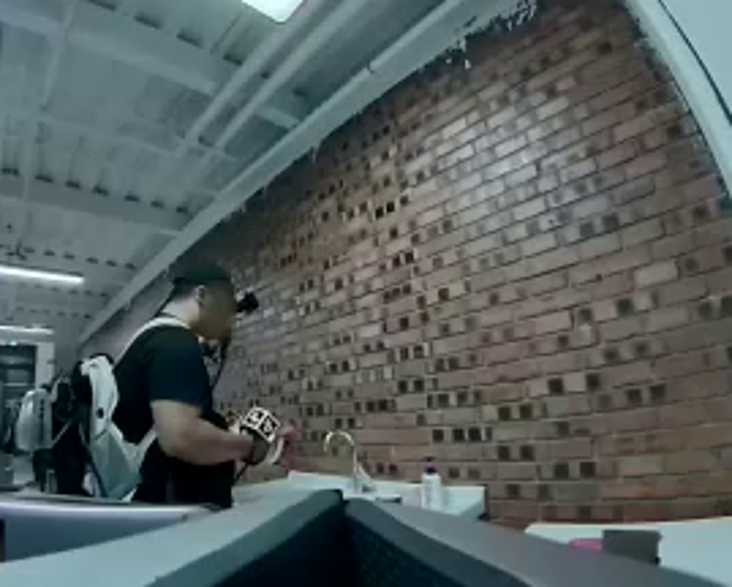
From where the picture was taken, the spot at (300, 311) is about 199.7 cm away.
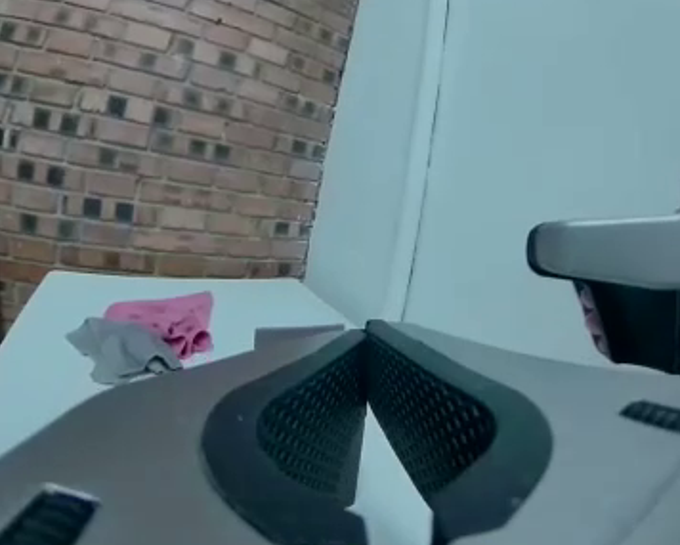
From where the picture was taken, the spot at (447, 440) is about 7.6 cm away.
